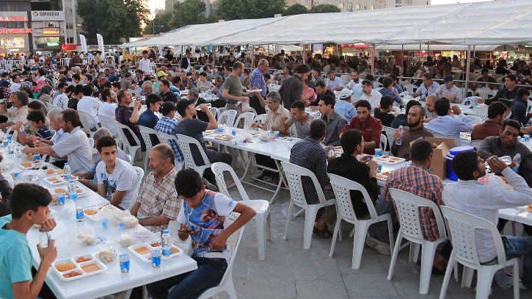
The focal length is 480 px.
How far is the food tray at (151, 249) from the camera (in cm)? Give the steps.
Endpoints: (134, 255), (180, 248)
Actual size ≈ 30.8 cm
Size in pixels = √((180 - 134)² + (255 - 248)²) = 47 px
Depth = focal length · actual size / size in pixels = 480 · 30.8 / 47 = 314.6 cm
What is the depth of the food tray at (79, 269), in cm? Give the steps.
Endpoints: (55, 272), (102, 262)
Actual size ≈ 29.9 cm
Size in pixels = √((102 - 55)² + (272 - 262)²) = 48 px
Depth = focal length · actual size / size in pixels = 480 · 29.9 / 48 = 299.0 cm
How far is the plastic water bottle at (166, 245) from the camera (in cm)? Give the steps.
Endpoints: (165, 229), (168, 266)
Actual size ≈ 25.0 cm
Size in pixels = √((168 - 165)² + (266 - 229)²) = 37 px
Depth = focal length · actual size / size in pixels = 480 · 25.0 / 37 = 324.3 cm
